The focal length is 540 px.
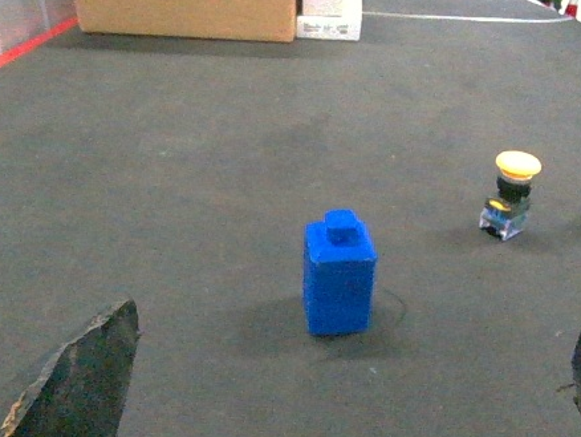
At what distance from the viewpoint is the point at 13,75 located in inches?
36.37

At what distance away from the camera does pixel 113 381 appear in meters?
0.093

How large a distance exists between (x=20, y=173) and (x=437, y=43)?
908 millimetres

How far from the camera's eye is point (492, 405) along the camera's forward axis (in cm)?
35.1

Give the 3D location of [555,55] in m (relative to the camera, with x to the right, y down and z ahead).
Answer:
(0.568, -0.351, 1.122)

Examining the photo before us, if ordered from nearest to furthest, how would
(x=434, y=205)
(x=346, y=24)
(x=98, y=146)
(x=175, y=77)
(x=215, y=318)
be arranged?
(x=215, y=318)
(x=434, y=205)
(x=98, y=146)
(x=175, y=77)
(x=346, y=24)

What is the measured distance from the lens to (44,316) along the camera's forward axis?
42.1 centimetres

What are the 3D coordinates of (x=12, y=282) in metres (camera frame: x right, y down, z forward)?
(-0.231, 0.053, 0.456)

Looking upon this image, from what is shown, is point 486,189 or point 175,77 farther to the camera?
point 175,77

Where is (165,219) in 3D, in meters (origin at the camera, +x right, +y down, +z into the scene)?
(-0.125, 0.001, 0.542)

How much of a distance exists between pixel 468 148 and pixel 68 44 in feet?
2.711

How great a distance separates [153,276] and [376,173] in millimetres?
296

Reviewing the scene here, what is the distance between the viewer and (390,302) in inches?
17.15

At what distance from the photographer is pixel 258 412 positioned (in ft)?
1.139

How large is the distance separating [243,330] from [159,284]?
3.61 inches

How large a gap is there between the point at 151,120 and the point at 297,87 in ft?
0.850

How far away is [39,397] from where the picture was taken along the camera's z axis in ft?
0.242

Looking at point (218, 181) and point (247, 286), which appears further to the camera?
point (218, 181)

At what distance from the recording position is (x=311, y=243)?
0.381 m

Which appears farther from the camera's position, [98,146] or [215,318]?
[98,146]

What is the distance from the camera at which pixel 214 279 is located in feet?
1.512

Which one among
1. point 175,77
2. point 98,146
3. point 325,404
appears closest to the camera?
point 325,404

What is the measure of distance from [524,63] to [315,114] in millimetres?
543
